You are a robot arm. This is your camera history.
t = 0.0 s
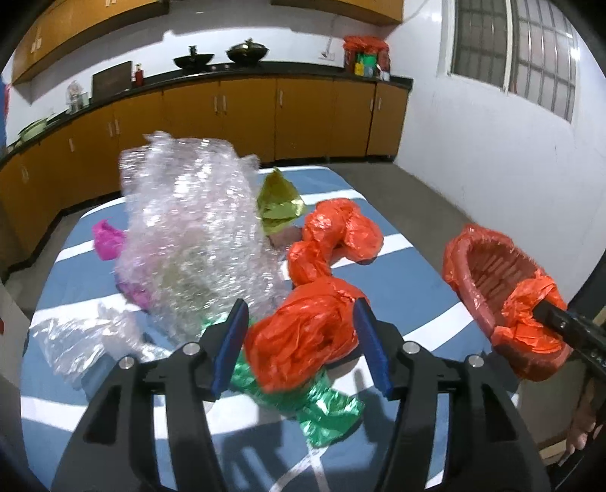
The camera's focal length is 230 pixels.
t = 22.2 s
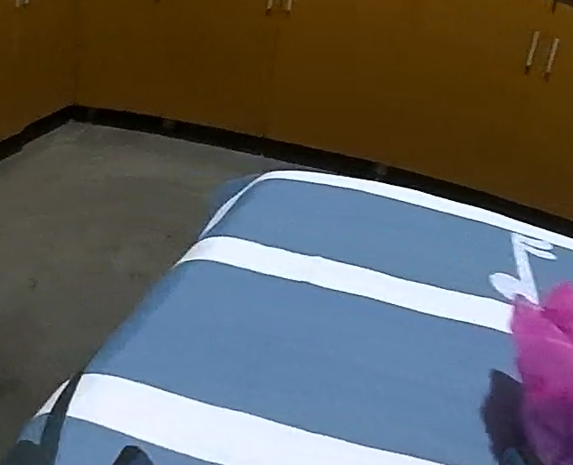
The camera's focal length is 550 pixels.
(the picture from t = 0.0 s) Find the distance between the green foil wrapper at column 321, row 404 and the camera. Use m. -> 0.118 metres
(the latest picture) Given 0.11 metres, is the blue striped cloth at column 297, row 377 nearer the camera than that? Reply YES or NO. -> NO
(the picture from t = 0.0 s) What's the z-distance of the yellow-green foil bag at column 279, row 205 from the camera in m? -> 0.264 metres
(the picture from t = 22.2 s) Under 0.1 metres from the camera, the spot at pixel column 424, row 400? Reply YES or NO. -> NO
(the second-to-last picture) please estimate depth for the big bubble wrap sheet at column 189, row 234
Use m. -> 0.168 metres
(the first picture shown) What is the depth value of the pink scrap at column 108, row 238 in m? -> 0.161 metres
